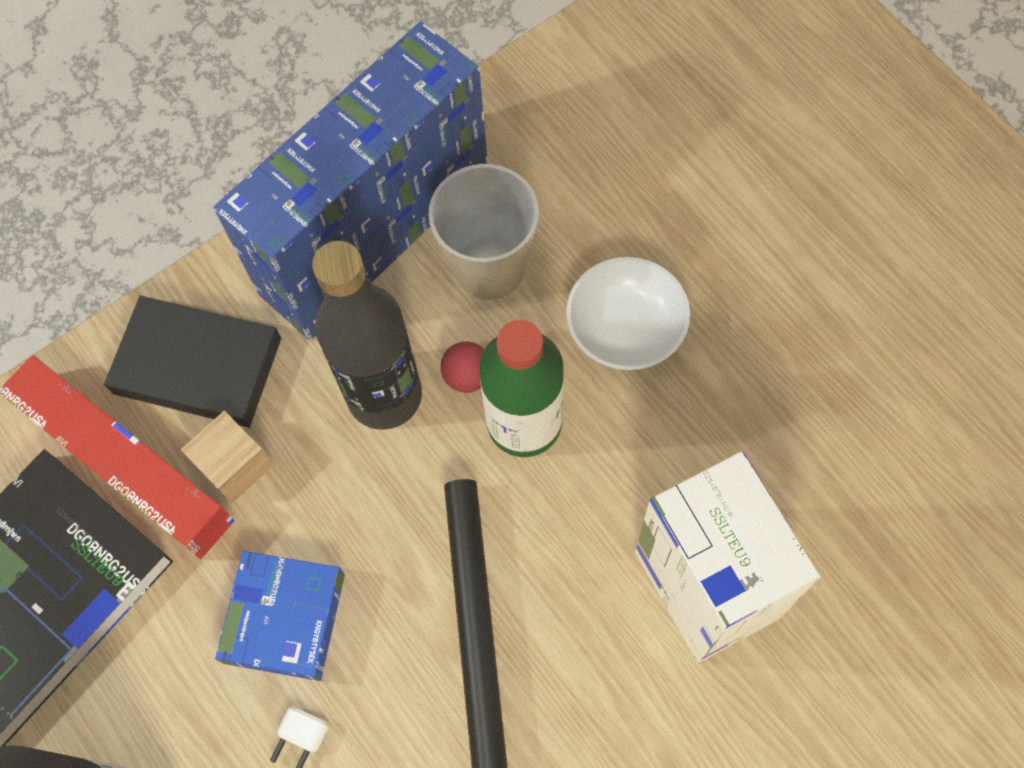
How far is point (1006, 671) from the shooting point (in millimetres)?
891

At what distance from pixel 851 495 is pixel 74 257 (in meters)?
1.18

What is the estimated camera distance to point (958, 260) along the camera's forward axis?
3.297 ft

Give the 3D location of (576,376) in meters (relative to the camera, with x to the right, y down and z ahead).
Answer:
(0.051, -0.006, 0.979)

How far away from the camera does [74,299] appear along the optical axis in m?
1.69

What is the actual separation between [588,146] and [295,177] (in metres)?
0.28

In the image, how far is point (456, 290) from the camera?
1008 mm

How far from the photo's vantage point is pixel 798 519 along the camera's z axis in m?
0.93

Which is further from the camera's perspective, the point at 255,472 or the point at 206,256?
the point at 206,256

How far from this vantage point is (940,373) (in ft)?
3.19

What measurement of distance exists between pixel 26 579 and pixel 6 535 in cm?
3.8

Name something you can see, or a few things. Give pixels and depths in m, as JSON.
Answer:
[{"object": "bottle", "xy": [522, 389], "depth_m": 0.840}]

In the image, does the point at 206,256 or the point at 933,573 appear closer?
the point at 933,573

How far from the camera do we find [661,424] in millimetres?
963

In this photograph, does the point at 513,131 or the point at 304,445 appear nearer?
the point at 304,445

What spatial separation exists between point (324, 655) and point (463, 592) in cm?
11.0

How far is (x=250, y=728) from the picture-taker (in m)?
0.89

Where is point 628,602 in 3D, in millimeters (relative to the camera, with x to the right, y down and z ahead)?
(85, 160, 916)
